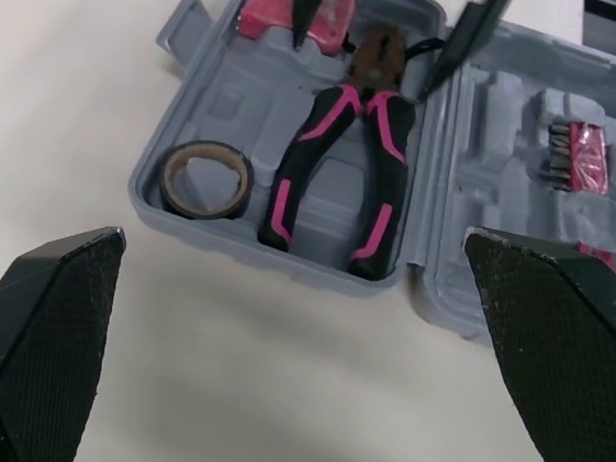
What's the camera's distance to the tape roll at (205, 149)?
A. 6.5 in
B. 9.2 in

B

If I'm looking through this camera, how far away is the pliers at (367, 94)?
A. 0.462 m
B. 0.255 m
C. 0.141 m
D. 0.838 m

B

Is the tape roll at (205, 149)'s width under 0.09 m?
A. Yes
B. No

A

